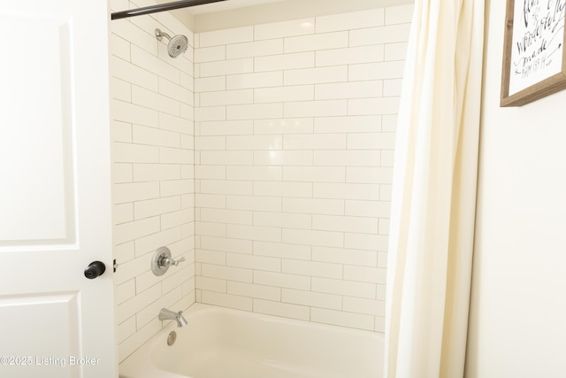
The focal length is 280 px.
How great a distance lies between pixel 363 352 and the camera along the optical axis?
1769mm

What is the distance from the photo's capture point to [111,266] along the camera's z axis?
3.69 feet

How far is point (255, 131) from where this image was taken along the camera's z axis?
6.30 feet

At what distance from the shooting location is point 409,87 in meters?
0.99

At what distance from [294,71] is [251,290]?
1.52m

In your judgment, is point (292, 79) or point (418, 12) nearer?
point (418, 12)

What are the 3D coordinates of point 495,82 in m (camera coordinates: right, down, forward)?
(0.60, -0.30, 0.80)

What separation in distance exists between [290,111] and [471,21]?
1.09 metres

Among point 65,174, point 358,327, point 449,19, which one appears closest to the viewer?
point 449,19

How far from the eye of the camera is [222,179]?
6.60 feet

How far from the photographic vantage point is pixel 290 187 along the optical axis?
189 cm

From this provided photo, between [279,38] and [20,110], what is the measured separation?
1.41 meters

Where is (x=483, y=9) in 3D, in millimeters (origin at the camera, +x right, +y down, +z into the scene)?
(615, -551, 868)

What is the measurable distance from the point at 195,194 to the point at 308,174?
33.4 inches

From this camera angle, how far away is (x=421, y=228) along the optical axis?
893 mm

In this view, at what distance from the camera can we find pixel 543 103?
56cm

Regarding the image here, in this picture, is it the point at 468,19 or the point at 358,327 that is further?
the point at 358,327

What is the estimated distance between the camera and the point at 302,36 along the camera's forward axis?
1798 mm

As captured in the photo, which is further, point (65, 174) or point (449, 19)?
point (65, 174)

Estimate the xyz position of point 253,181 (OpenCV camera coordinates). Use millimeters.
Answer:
(-205, -49, 1952)

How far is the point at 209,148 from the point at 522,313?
184 centimetres

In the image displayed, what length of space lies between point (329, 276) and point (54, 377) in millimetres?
1424

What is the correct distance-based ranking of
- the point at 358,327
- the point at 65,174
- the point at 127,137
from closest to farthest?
the point at 65,174, the point at 127,137, the point at 358,327
